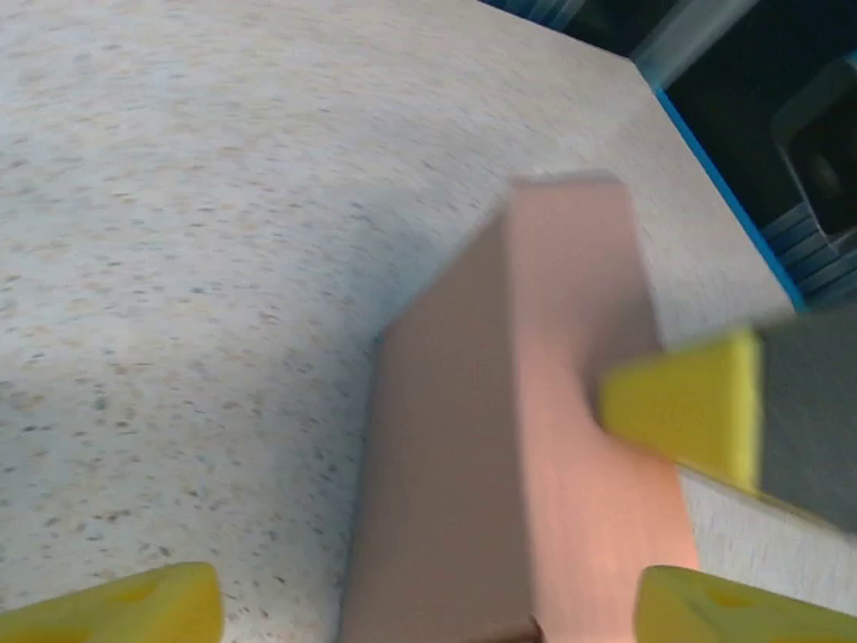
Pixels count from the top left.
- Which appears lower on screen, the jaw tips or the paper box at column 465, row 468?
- the jaw tips
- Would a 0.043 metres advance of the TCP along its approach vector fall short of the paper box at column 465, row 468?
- yep
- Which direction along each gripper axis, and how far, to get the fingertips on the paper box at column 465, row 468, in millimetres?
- right by 11 millimetres, then down by 28 millimetres, then forward by 72 millimetres
